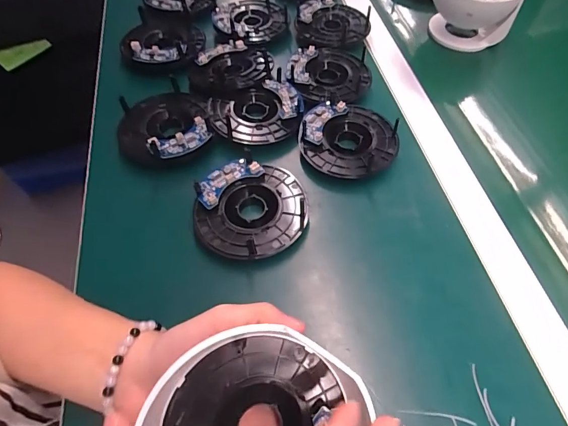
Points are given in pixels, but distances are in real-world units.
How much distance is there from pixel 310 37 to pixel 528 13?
0.586 metres

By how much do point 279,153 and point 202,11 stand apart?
0.271 metres

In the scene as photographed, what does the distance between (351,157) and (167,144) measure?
0.182 meters

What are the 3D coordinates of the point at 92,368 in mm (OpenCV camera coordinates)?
(-112, 91, 236)

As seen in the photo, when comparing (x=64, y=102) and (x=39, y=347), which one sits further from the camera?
(x=64, y=102)

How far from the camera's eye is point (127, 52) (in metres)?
0.470

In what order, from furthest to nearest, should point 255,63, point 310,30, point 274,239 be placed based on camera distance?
point 310,30
point 255,63
point 274,239

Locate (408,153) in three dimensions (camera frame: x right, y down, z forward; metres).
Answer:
(0.135, -0.064, 0.397)

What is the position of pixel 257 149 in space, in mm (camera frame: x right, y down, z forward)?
(-27, -68, 405)

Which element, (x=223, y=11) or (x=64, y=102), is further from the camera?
(x=64, y=102)

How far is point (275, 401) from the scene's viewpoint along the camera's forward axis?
0.218 meters

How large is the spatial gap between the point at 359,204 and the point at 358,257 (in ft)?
0.198

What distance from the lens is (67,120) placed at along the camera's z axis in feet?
2.981

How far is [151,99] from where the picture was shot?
43.3 cm

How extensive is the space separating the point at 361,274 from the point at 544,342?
313 mm

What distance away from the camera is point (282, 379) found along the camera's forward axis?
0.218m

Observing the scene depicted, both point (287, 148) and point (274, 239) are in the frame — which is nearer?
point (274, 239)

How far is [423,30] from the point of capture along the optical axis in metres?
0.601

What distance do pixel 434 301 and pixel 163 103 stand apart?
341 millimetres

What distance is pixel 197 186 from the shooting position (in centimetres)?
34.8

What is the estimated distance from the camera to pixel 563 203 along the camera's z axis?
46.67 inches

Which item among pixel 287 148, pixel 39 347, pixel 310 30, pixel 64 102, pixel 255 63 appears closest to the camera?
pixel 39 347

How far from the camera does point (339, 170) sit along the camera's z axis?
37.1 centimetres
